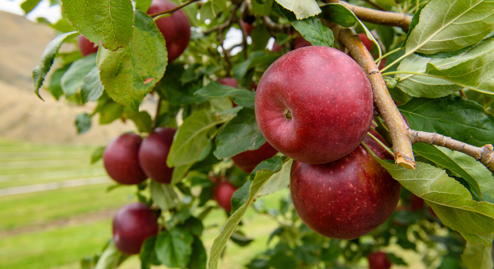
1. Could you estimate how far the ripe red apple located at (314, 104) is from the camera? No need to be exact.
256 millimetres.
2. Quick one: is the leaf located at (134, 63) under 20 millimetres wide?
Nope.
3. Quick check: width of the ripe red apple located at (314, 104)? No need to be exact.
75 millimetres.
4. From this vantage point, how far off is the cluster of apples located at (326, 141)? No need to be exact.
261 millimetres.
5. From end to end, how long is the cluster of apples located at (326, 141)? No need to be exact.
131 millimetres.
